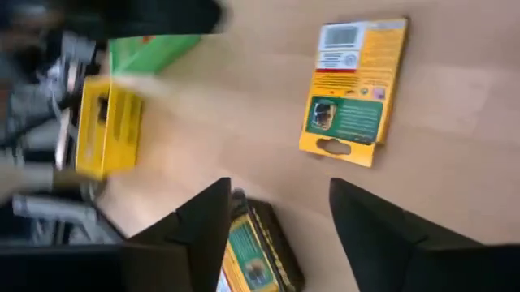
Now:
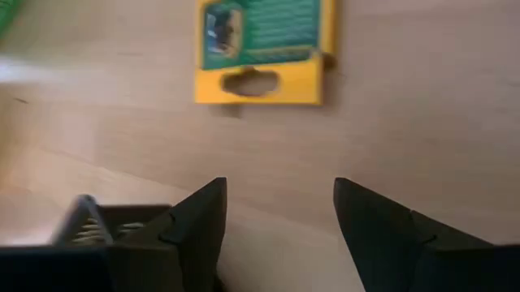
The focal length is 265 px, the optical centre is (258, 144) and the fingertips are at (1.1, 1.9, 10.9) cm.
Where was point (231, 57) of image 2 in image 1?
[325, 130]
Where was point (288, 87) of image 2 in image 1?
[354, 154]
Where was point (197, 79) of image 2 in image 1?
[302, 135]
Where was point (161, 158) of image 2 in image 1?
[266, 173]
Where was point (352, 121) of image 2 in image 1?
[387, 177]
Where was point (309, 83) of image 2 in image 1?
[366, 156]
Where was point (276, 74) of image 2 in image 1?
[348, 145]
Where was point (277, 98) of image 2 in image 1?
[347, 158]
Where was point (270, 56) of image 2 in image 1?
[347, 136]
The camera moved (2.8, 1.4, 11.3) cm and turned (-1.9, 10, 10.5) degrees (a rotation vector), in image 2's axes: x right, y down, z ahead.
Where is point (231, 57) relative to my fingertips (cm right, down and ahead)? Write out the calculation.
Same point in image 1: (325, 130)
Lens distortion: small
Without the rotation = (325, 130) rotated by (1.9, -10, -10.5) degrees = (273, 114)
Parallax in y = 114 - 57 = 57 px
Pixels from centre = 114 - 144 = -30 px
Depth = (focal length * move down - pixels from centre * move ahead) / parallax = (265 * 1.4 - (-30) * 11.3) / 57 = (371 - (-339)) / 57 = 710 / 57 = 12.5 cm
Right of the camera = (x - centre x) * depth / focal length = (231 - 258) * 12.5 / 265 = -1.3 cm
Down from the camera = (y - centre y) * depth / focal length = (57 - 144) * 12.5 / 265 = -4.1 cm
From the fingertips = (right, down, depth) - fingertips = (-1.3, -4.1, 12.5) - (1.1, 1.9, 10.9) = (-2.4, -6.0, 1.6) cm
Would the fingertips close on that exact spot? no
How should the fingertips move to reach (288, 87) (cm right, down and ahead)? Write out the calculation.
Same point in image 1: (354, 154)
Lens distortion: small
Without the rotation = (354, 154) rotated by (1.9, -10, -10.5) degrees = (304, 132)
Parallax in y = 132 - 87 = 45 px
Pixels from centre = 132 - 144 = -12 px
Depth = (focal length * move down - pixels from centre * move ahead) / parallax = (265 * 1.4 - (-12) * 11.3) / 45 = (371 - (-135.6)) / 45 = 506.6 / 45 = 11.3 cm
Right of the camera = (x - centre x) * depth / focal length = (288 - 258) * 11.3 / 265 = 1.3 cm
Down from the camera = (y - centre y) * depth / focal length = (87 - 144) * 11.3 / 265 = -2.4 cm
From the fingertips = (right, down, depth) - fingertips = (1.3, -2.4, 11.3) - (1.1, 1.9, 10.9) = (0.2, -4.3, 0.4) cm
Would the fingertips close on that exact spot? no
